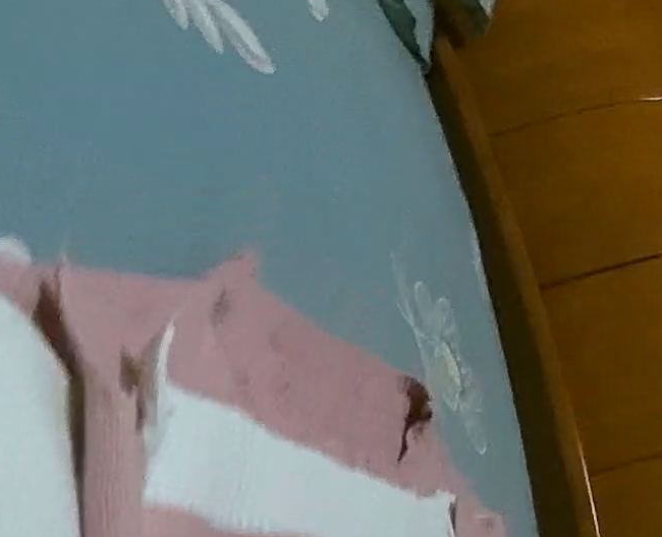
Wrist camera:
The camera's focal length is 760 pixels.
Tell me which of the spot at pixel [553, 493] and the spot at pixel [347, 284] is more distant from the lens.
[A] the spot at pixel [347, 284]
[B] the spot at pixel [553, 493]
[B]

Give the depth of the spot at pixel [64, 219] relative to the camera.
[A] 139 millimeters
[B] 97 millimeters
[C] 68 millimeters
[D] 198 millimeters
[D]

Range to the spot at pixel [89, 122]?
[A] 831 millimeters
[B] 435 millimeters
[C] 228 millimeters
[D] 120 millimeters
[C]

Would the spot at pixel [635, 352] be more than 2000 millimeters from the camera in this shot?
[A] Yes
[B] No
[B]

